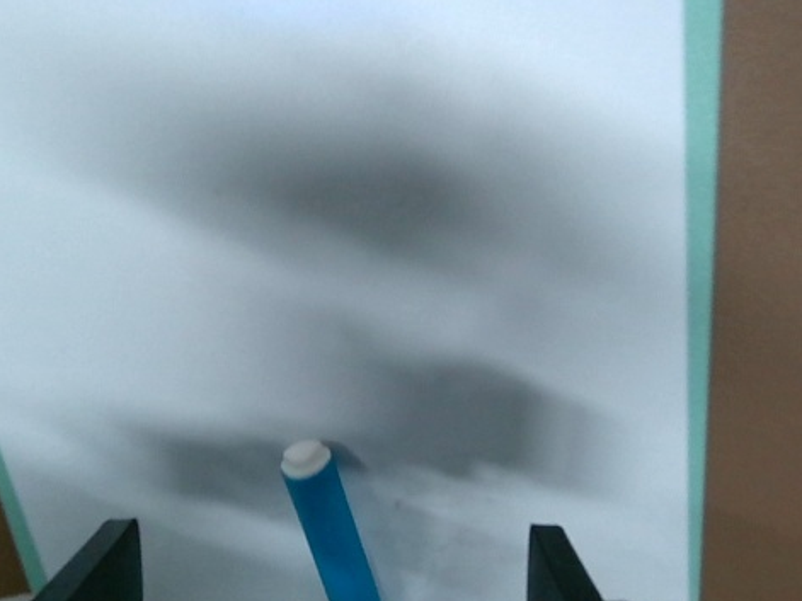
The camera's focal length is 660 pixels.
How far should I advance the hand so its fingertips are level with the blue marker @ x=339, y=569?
Approx. 32mm.
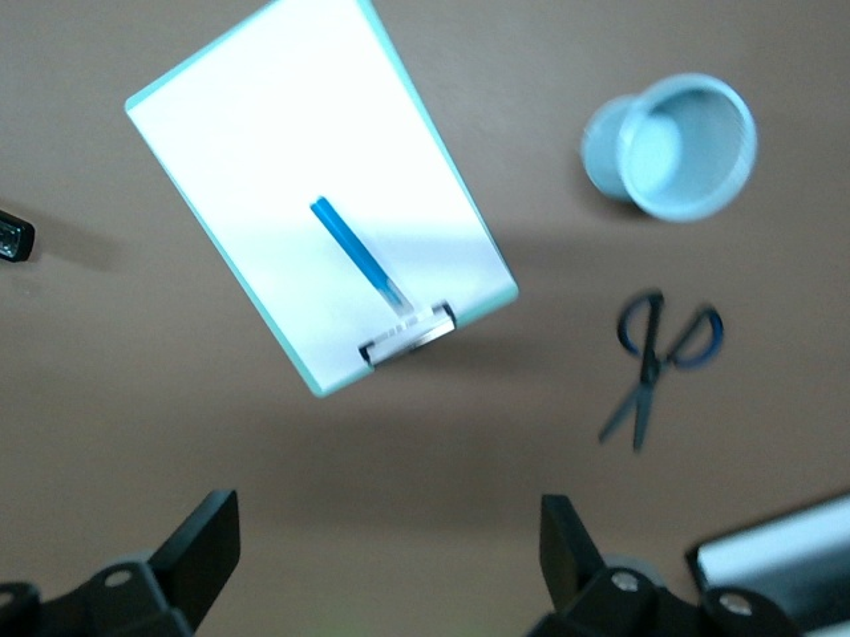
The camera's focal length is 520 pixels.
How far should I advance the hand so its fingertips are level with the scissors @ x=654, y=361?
Approx. 322mm.
